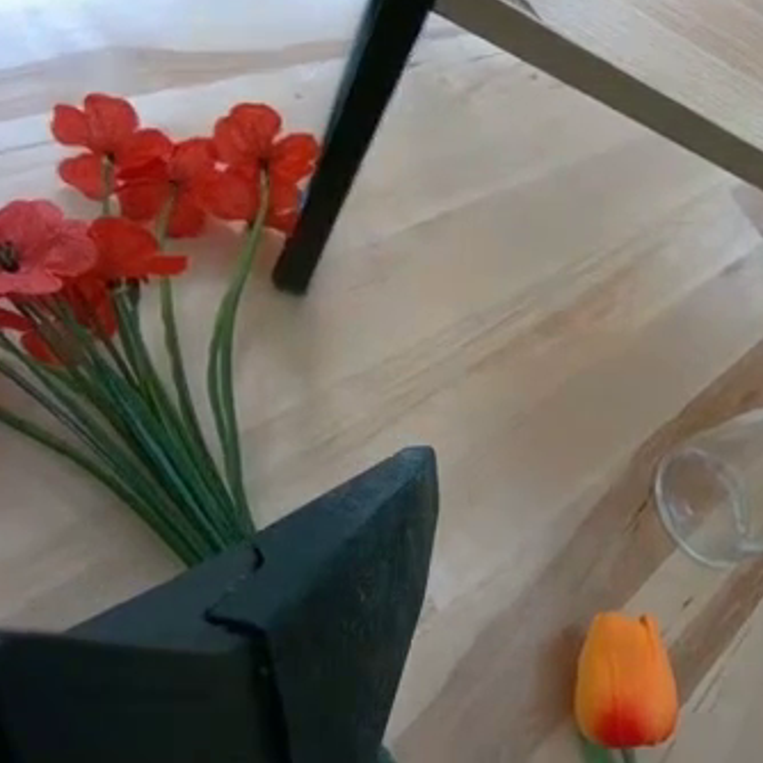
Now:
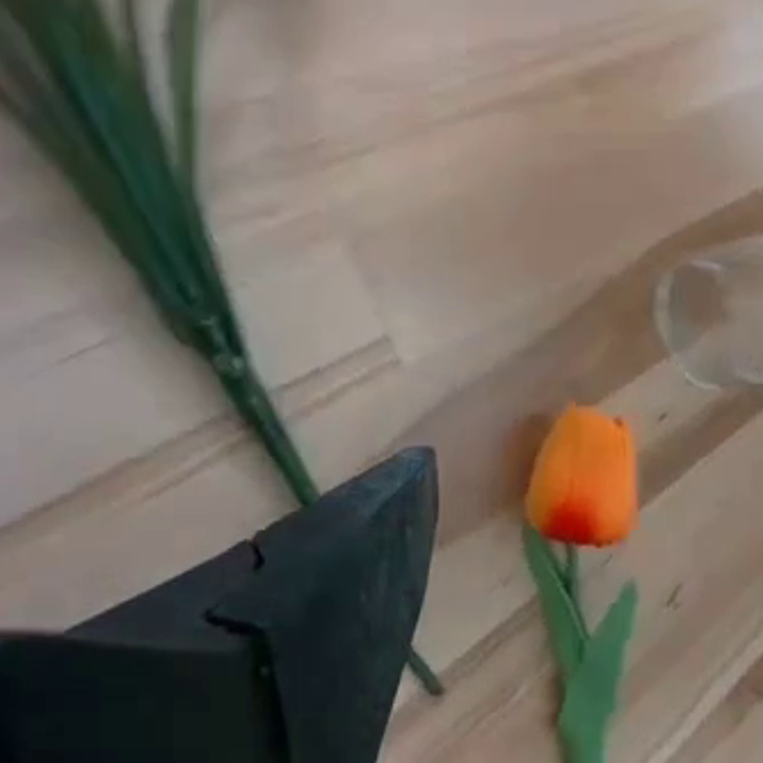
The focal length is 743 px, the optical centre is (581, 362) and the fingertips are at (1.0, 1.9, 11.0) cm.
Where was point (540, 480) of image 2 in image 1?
[584, 690]
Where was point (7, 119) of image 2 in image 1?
[95, 485]
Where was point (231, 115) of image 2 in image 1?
[263, 431]
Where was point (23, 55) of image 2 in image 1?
[103, 428]
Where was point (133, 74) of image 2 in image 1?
[187, 419]
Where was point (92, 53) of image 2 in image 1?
[155, 411]
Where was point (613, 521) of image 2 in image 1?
[659, 716]
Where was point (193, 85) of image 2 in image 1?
[231, 416]
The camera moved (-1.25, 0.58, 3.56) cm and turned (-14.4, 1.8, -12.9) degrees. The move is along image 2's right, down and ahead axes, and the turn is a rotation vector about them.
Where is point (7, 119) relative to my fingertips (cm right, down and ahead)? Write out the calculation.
In image 1: (95, 485)
Lens distortion: small
Without the rotation = (95, 485) rotated by (14.4, -1.8, 12.9) degrees = (62, 181)
Disparity in y = 181 - 119 = 62 px
Pixels from centre = 181 - 362 = -181 px
Depth = (focal length * move down - pixels from centre * move ahead) / disparity = (743 * 0.58 - (-181) * 3.56) / 62 = (430.94 - (-644.36)) / 62 = 1075.3 / 62 = 17.3 cm
Right of the camera: about -13.5 cm
Down from the camera: about -5.8 cm
Offset = (right, down, depth) - fingertips = (-13.5, -5.8, 17.3) - (1.0, 1.9, 11.0) = (-14.5, -7.7, 6.3) cm
Would the fingertips close on that exact spot? no
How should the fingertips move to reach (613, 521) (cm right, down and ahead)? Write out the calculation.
In image 1: (659, 716)
Lens distortion: small
Without the rotation = (659, 716) rotated by (14.4, -1.8, 12.9) degrees = (576, 514)
Disparity in x = 576 - 613 = -37 px
Pixels from centre = 576 - 581 = -5 px
Depth = (focal length * move right - pixels from centre * move ahead) / disparity = (743 * (-1.25) - (-5) * 3.56) / (-37) = (-928.75 - (-17.8)) / (-37) = -910.95 / (-37) = 24.6 cm
Right of the camera = (x - centre x) * depth / focal length = (613 - 581) * 24.6 / 743 = 1.1 cm
Down from the camera = (y - centre y) * depth / focal length = (521 - 362) * 24.6 / 743 = 5.3 cm
Offset = (right, down, depth) - fingertips = (1.1, 5.3, 24.6) - (1.0, 1.9, 11.0) = (0.1, 3.4, 13.6) cm
Would the fingertips close on that exact spot? no
